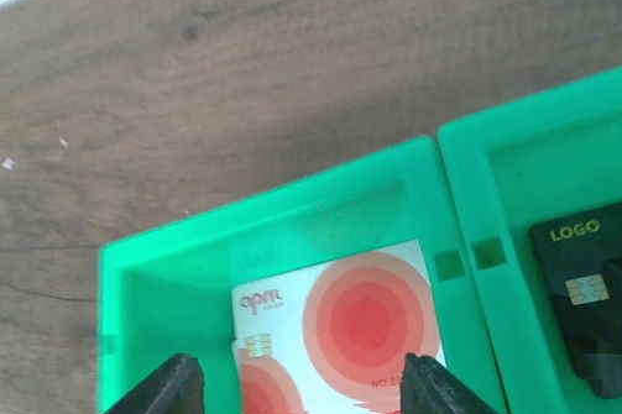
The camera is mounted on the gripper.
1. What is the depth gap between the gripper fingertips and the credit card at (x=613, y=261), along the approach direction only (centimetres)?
6.7
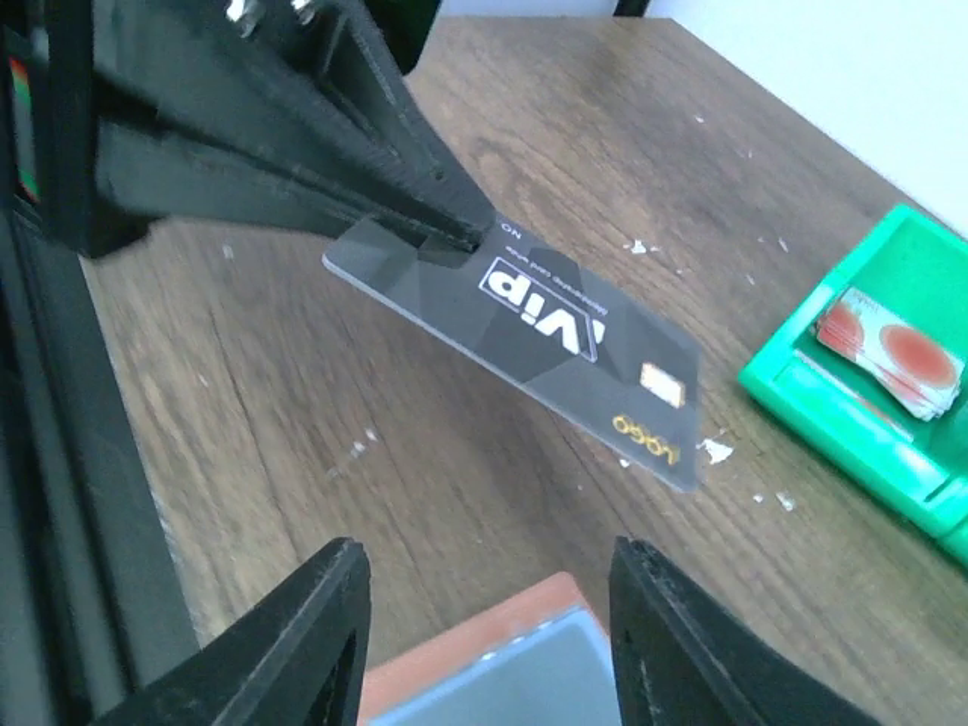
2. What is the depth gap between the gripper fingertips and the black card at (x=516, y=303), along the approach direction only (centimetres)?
4.8
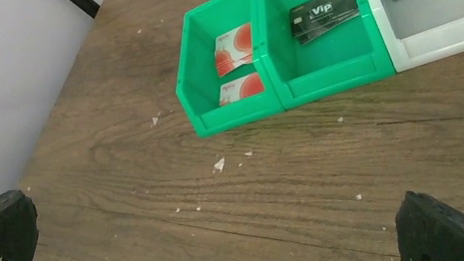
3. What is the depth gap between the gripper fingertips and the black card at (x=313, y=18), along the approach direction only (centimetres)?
41.9
